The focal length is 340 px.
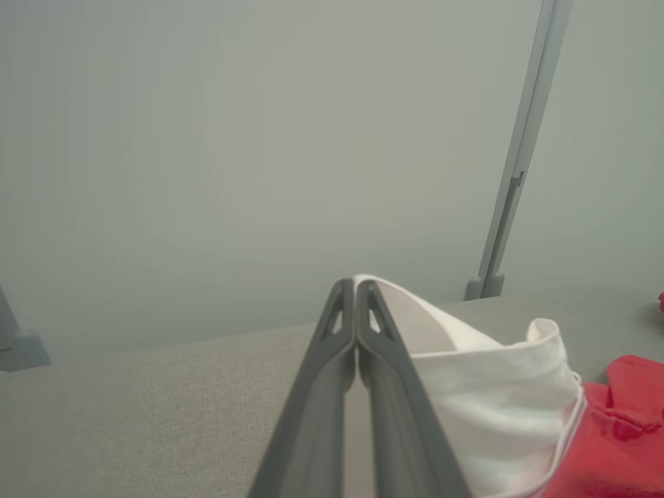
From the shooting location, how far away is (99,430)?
0.952 ft

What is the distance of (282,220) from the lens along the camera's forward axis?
64.0 centimetres

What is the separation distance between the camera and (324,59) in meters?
0.548

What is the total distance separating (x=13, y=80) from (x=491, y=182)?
2.656ft

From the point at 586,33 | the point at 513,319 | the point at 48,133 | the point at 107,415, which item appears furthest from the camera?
the point at 586,33

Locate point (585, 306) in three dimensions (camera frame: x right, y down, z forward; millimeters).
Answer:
(382, 86, 474)

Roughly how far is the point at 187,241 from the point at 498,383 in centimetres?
59.2

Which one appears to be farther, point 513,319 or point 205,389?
point 513,319

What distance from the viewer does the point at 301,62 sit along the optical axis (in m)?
0.543

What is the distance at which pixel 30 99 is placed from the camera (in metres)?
0.485

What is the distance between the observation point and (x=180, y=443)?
0.275m

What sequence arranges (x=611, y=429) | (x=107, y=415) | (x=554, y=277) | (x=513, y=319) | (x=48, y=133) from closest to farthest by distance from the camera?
1. (x=611, y=429)
2. (x=107, y=415)
3. (x=513, y=319)
4. (x=48, y=133)
5. (x=554, y=277)

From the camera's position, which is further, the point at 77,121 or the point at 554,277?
the point at 554,277

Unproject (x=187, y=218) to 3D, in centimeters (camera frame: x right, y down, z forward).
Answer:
(-24.4, -5.0, 60.0)

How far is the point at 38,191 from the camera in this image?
20.93 inches

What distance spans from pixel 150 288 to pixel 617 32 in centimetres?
104.3

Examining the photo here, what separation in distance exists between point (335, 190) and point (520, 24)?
17.79 inches

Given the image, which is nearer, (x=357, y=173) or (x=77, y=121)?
(x=77, y=121)

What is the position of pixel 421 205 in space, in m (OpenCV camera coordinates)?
(0.185, -0.089, 0.697)

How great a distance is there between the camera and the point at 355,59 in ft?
1.834

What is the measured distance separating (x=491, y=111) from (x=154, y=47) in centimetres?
57.8

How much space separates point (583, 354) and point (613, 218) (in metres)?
0.711

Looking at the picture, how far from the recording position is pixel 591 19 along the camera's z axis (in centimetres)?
61.6
